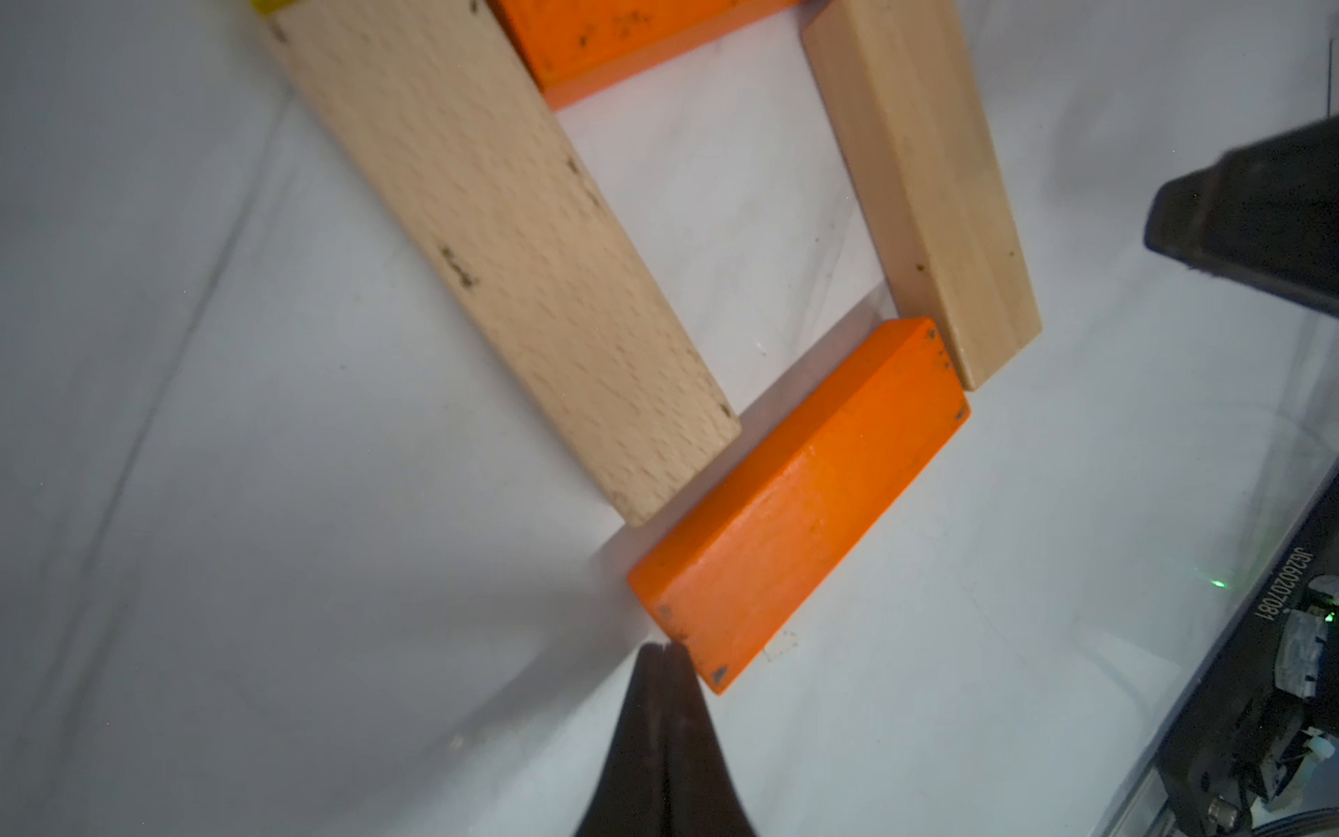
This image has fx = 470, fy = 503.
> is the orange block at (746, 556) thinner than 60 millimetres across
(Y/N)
Y
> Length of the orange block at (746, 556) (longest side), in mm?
It's 87 millimetres long.
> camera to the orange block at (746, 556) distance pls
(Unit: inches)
Maybe 3.8 inches.
